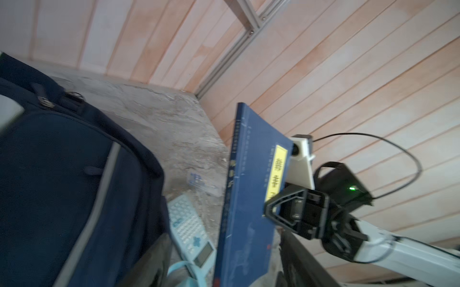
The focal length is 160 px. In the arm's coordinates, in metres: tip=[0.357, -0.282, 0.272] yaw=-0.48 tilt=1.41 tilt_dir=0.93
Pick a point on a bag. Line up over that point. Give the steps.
Bag: at (83, 209)
Spot straight below the gripper: below the image
Error right in the image: about -0.070 m
Error up in the image: about 0.076 m
Image right, in the arm's axes = (cos(yaw), sin(yaw)) = (cos(-0.48), sin(-0.48)) = (0.887, -0.462)
Image up, in the arm's axes = (-sin(yaw), cos(yaw)) = (0.462, 0.887)
Move = error right * image right + error up * image up = -0.070 * (0.887, -0.462) + 0.076 * (0.462, 0.887) = (-0.027, 0.100) m
Target = tip + move = (0.357, -0.282) + (-0.027, 0.100) = (0.330, -0.182) m
Length of the move = sqrt((-0.027)^2 + 0.100^2) = 0.104 m
Lined up before moving (within 0.02 m)? 0.104 >= 0.02, so no
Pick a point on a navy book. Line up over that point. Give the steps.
Navy book: at (261, 151)
Spot straight below the gripper: below the image
Error right in the image: about 0.048 m
Error up in the image: about 0.101 m
Image right, in the arm's axes = (cos(yaw), sin(yaw)) = (cos(-0.48), sin(-0.48)) = (0.887, -0.462)
Image up, in the arm's axes = (-sin(yaw), cos(yaw)) = (0.462, 0.887)
Move = error right * image right + error up * image up = 0.048 * (0.887, -0.462) + 0.101 * (0.462, 0.887) = (0.089, 0.067) m
Target = tip + move = (0.357, -0.282) + (0.089, 0.067) = (0.446, -0.215) m
Length of the move = sqrt(0.089^2 + 0.067^2) = 0.111 m
Lined up before moving (within 0.02 m)? 0.111 >= 0.02, so no
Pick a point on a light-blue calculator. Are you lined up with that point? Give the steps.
Light-blue calculator: at (197, 249)
Spot straight below the gripper: below the image
Error right in the image: about 0.151 m
Error up in the image: about 0.098 m
Image right, in the arm's axes = (cos(yaw), sin(yaw)) = (cos(-0.48), sin(-0.48)) = (0.887, -0.462)
Image up, in the arm's axes = (-sin(yaw), cos(yaw)) = (0.462, 0.887)
Move = error right * image right + error up * image up = 0.151 * (0.887, -0.462) + 0.098 * (0.462, 0.887) = (0.179, 0.017) m
Target = tip + move = (0.357, -0.282) + (0.179, 0.017) = (0.536, -0.265) m
Length of the move = sqrt(0.179^2 + 0.017^2) = 0.180 m
Lined up (within 0.02 m)? 0.180 >= 0.02, so no
